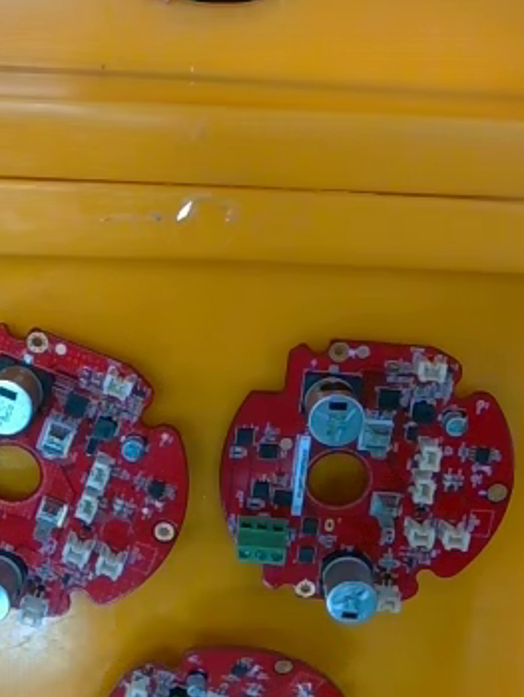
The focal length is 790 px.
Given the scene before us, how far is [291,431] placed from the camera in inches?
9.63

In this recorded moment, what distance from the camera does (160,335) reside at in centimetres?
23.2

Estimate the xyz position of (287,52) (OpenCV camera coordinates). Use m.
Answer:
(0.006, -0.079, 0.214)

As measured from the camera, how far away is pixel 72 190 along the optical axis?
153 mm

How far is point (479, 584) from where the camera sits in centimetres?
28.2

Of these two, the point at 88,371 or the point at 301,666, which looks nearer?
the point at 88,371

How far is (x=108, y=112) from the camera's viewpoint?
5.90 inches

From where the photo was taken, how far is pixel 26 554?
237 mm

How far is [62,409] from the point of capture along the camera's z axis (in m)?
0.22

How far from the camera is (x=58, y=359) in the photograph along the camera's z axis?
22.1 centimetres

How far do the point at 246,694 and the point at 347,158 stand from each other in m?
0.19

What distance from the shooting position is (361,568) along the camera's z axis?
25.4 centimetres

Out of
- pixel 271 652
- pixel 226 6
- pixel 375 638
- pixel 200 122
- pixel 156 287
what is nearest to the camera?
pixel 200 122

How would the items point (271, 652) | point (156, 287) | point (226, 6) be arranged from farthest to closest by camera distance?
point (271, 652)
point (156, 287)
point (226, 6)

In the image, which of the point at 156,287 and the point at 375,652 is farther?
the point at 375,652

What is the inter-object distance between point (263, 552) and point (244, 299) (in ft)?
0.26

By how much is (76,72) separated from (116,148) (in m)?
0.07

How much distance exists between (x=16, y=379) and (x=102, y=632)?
106 millimetres

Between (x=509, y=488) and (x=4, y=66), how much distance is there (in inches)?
7.70

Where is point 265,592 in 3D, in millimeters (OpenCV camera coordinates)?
(1, 84, 268)

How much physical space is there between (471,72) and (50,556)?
0.19 m

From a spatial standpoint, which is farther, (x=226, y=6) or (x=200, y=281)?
(x=200, y=281)

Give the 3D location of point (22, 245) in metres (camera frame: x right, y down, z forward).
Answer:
(-0.048, -0.021, 0.155)
